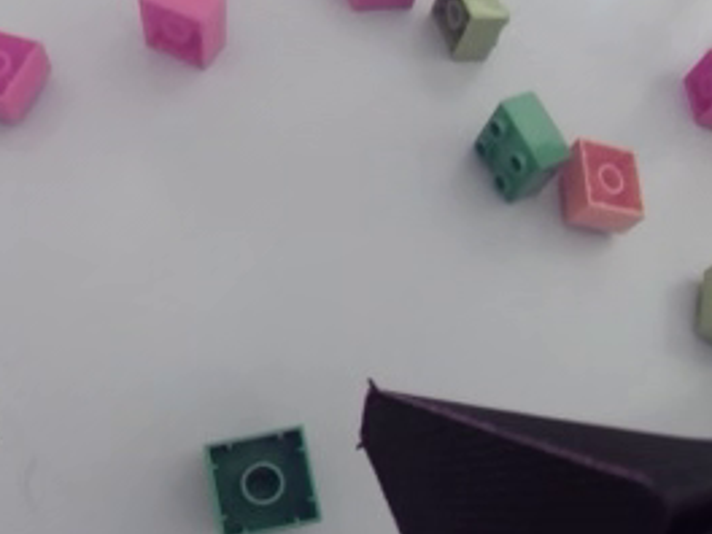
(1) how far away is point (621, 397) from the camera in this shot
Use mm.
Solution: 238 millimeters
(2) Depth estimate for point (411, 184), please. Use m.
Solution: 0.247 meters
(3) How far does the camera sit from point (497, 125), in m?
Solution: 0.235 meters
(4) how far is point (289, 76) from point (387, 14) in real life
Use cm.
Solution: 6.4 centimeters
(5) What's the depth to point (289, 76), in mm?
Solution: 253 millimeters
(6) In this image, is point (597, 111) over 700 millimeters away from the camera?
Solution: No
